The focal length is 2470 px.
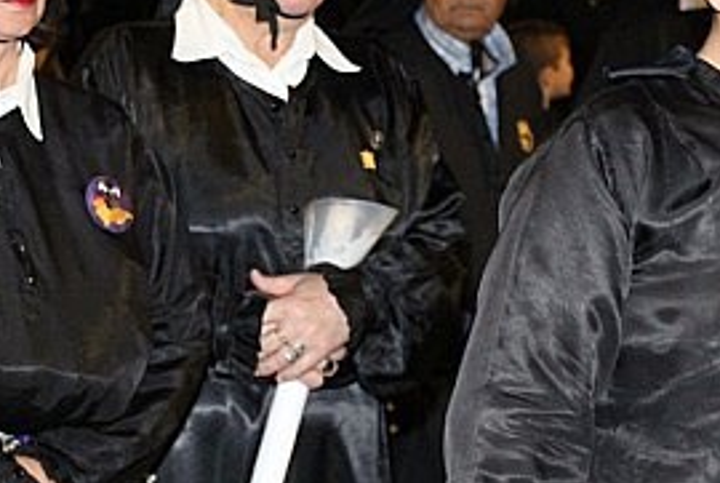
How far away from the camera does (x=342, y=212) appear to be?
4825 millimetres

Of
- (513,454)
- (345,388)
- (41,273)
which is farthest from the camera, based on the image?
(345,388)

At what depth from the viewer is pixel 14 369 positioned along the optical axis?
4.03 meters

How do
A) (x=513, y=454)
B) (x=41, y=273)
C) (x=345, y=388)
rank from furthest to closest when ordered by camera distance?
(x=345, y=388) → (x=41, y=273) → (x=513, y=454)

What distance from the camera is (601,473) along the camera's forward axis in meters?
3.62

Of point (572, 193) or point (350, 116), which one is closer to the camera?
point (572, 193)

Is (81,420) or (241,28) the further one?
(241,28)

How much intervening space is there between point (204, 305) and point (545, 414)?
3.76ft

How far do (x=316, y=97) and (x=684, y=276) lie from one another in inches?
62.5

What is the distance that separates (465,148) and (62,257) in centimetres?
262

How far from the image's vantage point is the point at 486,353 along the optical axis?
3.58 m

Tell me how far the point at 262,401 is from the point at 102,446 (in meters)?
0.73

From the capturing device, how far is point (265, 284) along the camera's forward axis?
4766mm

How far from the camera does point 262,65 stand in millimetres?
5025

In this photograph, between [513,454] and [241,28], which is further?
[241,28]

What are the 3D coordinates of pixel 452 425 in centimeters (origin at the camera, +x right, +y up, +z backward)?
(13, -27, -362)

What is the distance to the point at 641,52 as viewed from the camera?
287 inches

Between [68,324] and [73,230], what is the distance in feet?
0.62

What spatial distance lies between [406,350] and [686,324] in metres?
1.43

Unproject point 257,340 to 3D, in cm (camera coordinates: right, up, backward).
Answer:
(-20, -19, -479)

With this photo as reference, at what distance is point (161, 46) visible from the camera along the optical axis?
198 inches

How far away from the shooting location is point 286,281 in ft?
15.7

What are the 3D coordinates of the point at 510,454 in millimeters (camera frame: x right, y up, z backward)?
(213, -302, -3499)
